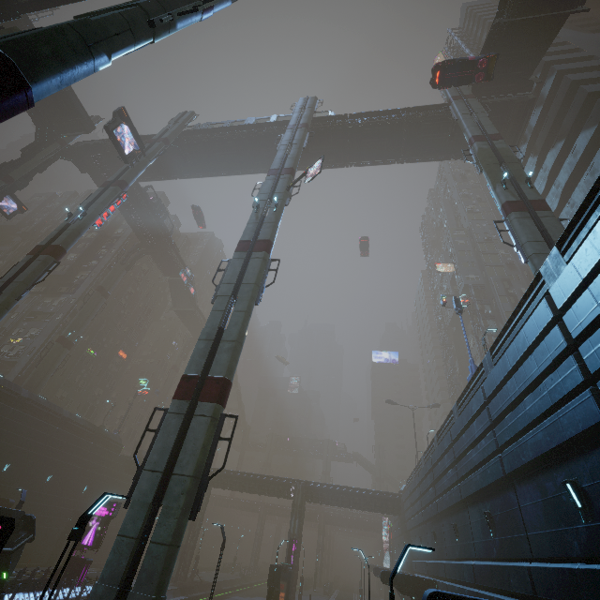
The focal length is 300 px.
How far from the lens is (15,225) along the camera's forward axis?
6400cm

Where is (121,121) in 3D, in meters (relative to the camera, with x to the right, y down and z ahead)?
(-15.96, -15.96, 26.81)

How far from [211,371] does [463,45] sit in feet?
200

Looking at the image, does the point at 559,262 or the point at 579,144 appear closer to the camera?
the point at 559,262

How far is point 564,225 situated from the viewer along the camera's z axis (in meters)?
25.5

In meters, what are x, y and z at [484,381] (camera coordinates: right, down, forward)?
(8.69, 3.82, 14.15)

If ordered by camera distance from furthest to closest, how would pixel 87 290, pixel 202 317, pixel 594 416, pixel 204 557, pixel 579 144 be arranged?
pixel 204 557 → pixel 202 317 → pixel 87 290 → pixel 579 144 → pixel 594 416

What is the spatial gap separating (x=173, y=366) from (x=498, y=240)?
223 ft

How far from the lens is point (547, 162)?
2819 cm

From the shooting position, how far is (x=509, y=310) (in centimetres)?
4294

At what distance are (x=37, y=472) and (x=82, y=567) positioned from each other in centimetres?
1519

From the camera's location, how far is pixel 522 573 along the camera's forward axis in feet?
31.7

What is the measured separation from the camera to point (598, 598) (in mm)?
6613

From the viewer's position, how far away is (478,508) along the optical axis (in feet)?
45.3

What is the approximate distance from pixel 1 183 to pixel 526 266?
2728 inches

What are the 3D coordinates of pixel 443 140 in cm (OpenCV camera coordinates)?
(1559, -1732, 3250)

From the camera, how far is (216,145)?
36.5 meters

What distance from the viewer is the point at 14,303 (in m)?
18.5

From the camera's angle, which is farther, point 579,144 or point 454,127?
point 454,127

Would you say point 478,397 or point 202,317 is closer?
point 478,397

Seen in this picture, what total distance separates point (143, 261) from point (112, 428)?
34.1 metres

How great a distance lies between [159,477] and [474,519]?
14.3m

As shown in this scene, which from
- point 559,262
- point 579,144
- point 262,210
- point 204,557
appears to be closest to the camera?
point 559,262
